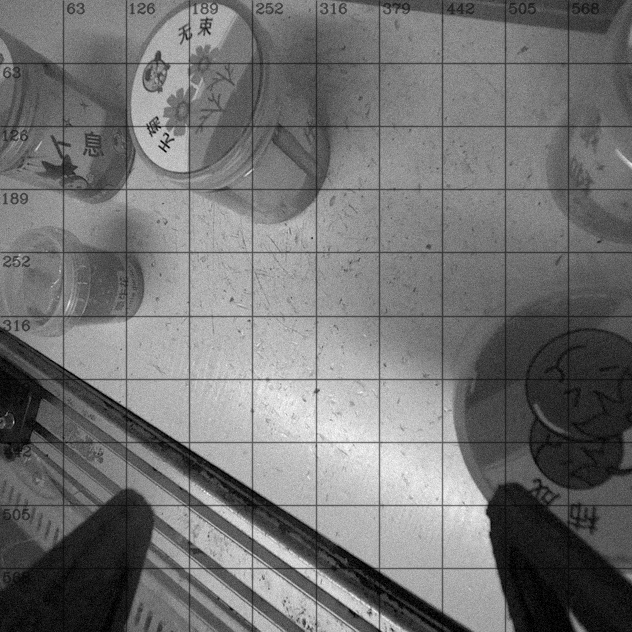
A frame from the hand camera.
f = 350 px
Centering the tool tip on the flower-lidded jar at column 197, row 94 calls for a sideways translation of 0.06 meters to the left.
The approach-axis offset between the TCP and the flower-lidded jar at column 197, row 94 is 0.13 meters.
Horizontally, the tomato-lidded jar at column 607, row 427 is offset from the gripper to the right.
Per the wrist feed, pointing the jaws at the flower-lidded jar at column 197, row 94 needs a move up.
